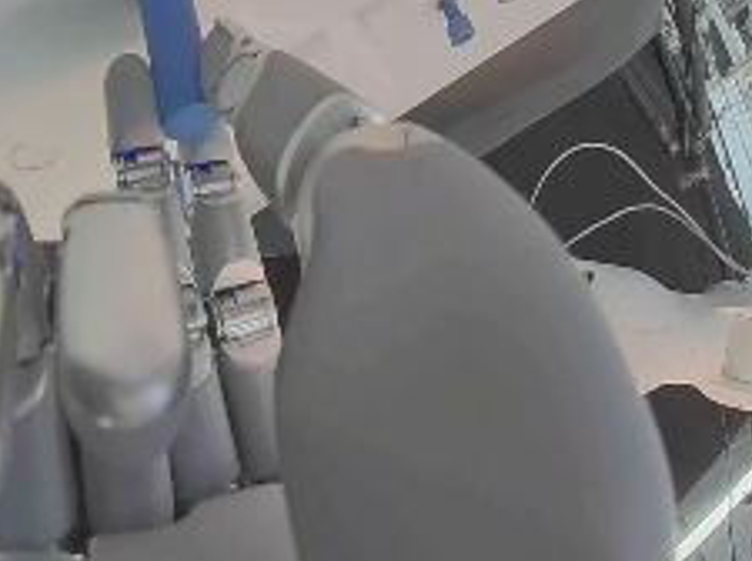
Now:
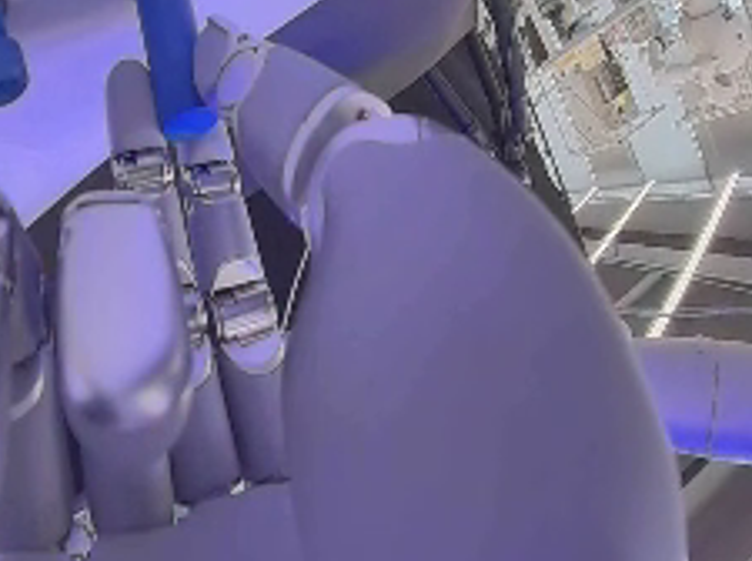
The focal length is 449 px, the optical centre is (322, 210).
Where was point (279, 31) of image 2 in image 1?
[537, 26]
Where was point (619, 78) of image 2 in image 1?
out of view
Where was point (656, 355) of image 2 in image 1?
out of view
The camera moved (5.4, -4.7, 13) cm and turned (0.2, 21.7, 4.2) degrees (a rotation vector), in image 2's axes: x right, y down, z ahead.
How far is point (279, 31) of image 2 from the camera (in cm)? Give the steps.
Match in image 1: (537, 26)
Lens distortion: too large to triangulate
Depth by eye ≈ 23.0 cm
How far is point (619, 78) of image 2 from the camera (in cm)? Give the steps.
Match in image 1: out of view, so can't triangulate
Depth by eye ≈ 278.8 cm
